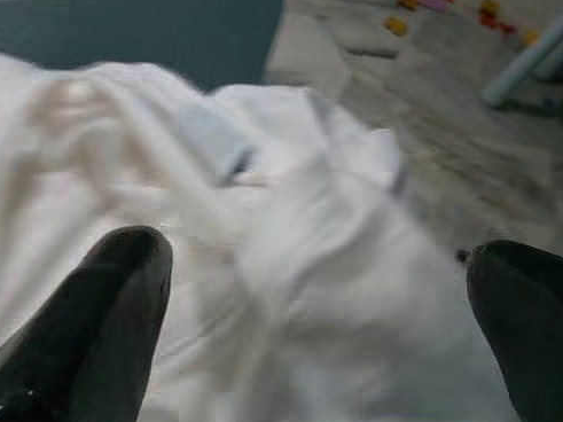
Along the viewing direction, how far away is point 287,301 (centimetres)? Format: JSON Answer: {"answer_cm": 12.9}
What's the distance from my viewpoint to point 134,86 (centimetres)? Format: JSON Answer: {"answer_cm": 19.2}
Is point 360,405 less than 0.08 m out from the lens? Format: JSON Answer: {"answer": false}
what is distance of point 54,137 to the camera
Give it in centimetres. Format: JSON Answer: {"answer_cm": 16.3}
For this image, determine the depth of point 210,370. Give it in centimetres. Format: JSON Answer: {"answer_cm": 13.3}
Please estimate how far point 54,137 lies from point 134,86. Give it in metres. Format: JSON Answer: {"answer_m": 0.043}
